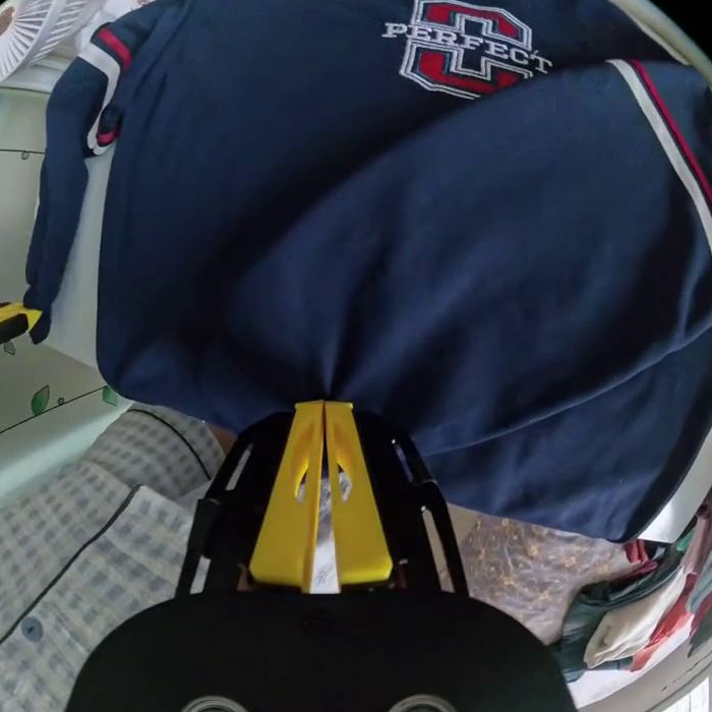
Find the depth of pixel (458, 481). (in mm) 159 millimeters
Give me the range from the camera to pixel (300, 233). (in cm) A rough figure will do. 14 centimeters
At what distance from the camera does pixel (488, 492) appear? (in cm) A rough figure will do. 16 centimeters
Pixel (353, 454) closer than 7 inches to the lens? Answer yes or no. yes
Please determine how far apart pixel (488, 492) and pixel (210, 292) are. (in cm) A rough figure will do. 21 centimeters
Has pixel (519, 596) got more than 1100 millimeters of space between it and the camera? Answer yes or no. no
